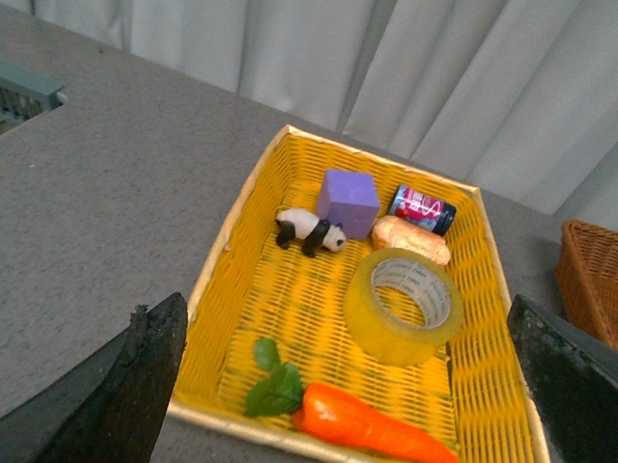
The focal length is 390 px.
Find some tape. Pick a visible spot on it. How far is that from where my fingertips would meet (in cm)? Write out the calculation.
Where the fingertips would meet: at (347, 307), depth ≈ 10.2 cm
Tape: at (400, 342), depth ≈ 34.1 cm
Ahead = object depth - fingertip depth = 34.1 - 10.2 = 23.9 cm
Right of the fingertips ≈ 7.1 cm
Down from the fingertips ≈ 7.5 cm
Distance = sqrt(ahead^2 + right^2 + down^2) = sqrt(23.9^2 + 7.1^2 + 7.5^2) = 26.0 cm
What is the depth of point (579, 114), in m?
0.542
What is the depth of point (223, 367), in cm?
32.0
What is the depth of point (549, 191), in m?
0.630
